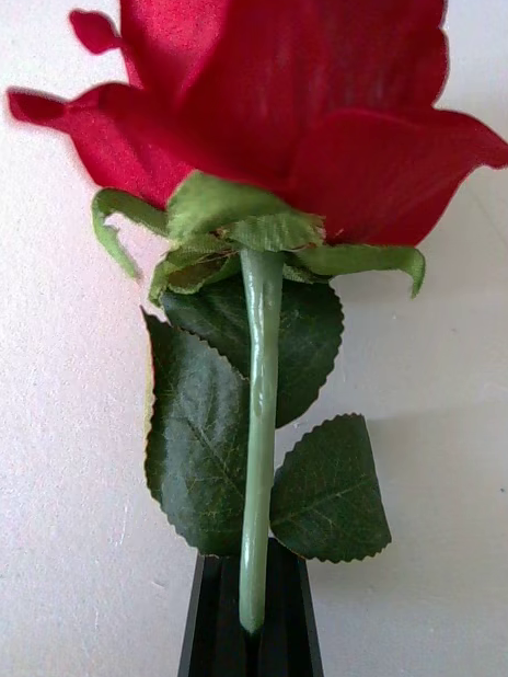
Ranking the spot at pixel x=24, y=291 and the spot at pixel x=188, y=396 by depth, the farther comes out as the spot at pixel x=24, y=291.
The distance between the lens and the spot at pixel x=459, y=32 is fifteen centimetres.
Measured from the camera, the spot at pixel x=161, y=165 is seven centimetres away.
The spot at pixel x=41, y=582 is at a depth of eleven centimetres.
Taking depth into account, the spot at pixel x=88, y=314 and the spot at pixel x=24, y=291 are two centimetres apart.
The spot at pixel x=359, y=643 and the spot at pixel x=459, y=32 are twenty centimetres apart.
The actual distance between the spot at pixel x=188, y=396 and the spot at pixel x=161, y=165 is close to five centimetres.
